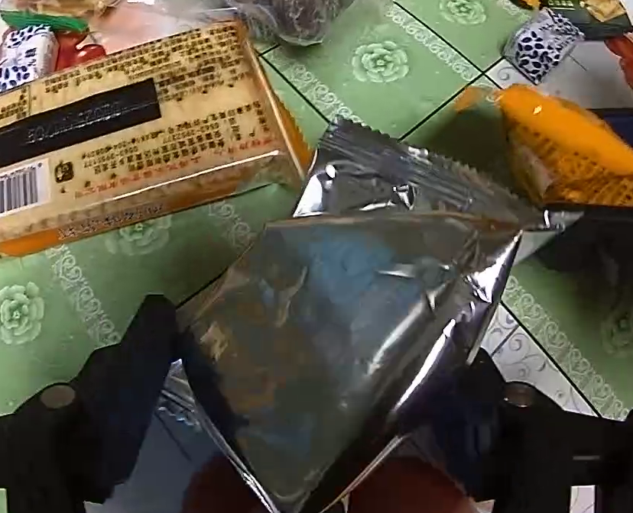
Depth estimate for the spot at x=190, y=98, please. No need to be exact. ~12 centimeters
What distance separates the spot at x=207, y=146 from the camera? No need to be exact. ~12 centimeters
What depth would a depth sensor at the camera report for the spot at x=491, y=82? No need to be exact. ~16 centimeters
